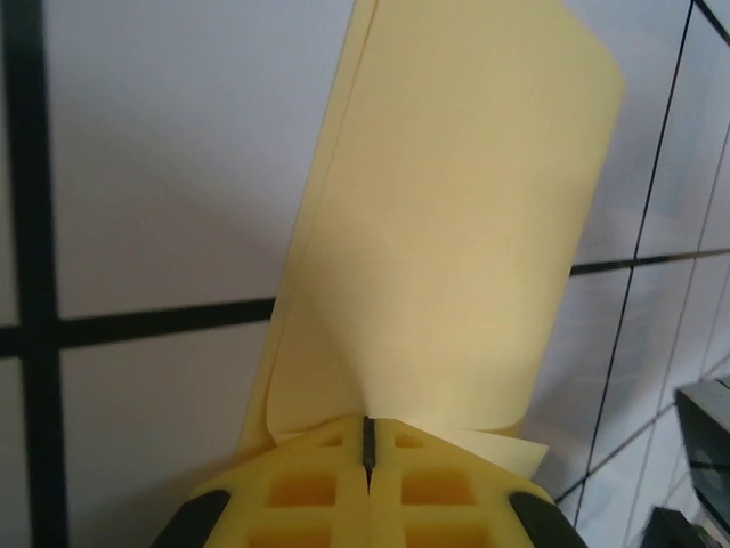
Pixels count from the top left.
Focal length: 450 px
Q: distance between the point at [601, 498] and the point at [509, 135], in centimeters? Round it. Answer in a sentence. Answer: The segment joining the point at [601, 498] and the point at [509, 135] has a length of 21 cm.
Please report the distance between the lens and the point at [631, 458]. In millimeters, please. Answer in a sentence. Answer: From the lens, the point at [631, 458] is about 252 mm away.
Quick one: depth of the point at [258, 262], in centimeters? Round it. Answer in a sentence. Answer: The point at [258, 262] lies at roughly 7 cm from the camera.
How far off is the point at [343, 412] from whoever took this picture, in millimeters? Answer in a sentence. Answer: The z-distance from the camera to the point at [343, 412] is 91 mm.
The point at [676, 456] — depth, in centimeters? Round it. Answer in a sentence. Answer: Relative to the camera, the point at [676, 456] sits at a depth of 34 cm.
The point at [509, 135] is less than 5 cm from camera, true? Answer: No
